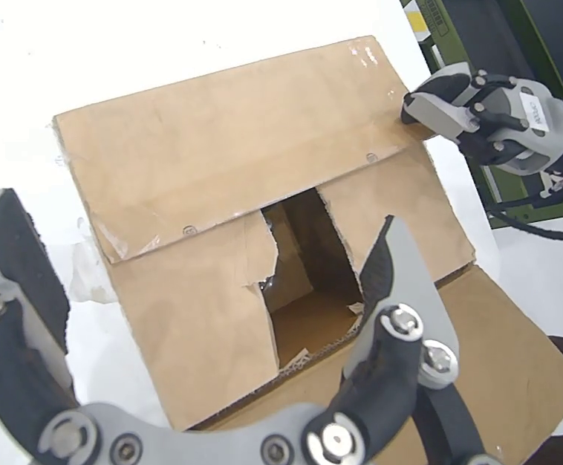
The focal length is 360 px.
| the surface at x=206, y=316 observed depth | 24.3 cm |
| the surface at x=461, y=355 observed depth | 31.3 cm |
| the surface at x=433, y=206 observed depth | 35.7 cm |
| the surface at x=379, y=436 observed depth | 7.1 cm |
